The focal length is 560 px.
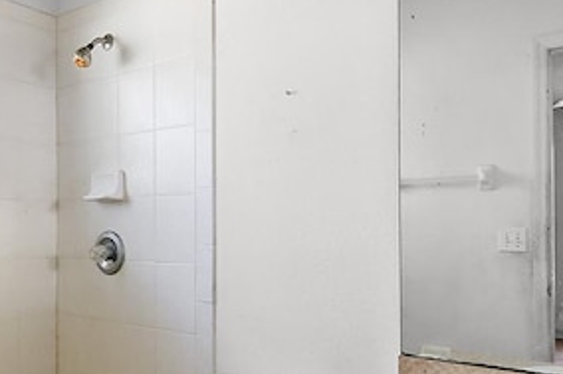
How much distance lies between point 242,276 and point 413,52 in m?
0.81

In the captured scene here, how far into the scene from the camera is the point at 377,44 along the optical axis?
62.5 inches

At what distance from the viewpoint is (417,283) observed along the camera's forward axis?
1.48 metres

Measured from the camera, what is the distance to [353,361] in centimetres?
157

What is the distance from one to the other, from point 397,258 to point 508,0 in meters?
0.67

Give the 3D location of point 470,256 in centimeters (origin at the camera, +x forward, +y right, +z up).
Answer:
(146, 45, -18)

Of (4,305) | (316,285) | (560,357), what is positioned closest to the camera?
(560,357)

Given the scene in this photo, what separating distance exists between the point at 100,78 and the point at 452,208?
4.55 feet

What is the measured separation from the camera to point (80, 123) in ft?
7.18

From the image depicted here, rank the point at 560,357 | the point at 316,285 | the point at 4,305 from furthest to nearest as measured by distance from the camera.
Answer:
the point at 4,305 > the point at 316,285 > the point at 560,357

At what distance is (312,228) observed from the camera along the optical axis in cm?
165

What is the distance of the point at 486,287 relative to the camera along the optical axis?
1.44m

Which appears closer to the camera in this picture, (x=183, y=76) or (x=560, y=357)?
(x=560, y=357)

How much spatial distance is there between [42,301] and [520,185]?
175cm

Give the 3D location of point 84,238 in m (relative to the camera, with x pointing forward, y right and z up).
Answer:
(2.14, -0.79, -0.21)

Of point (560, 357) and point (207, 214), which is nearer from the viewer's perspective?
point (560, 357)

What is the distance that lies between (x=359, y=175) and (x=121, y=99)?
0.98 meters

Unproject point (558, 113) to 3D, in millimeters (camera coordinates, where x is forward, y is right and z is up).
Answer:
(1392, 611, 160)

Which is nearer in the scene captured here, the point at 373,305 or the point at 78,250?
the point at 373,305

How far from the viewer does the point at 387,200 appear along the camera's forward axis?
1.55 meters

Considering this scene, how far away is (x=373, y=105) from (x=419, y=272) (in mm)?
456

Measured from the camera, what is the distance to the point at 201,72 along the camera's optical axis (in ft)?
6.18

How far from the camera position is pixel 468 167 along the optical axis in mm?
1475
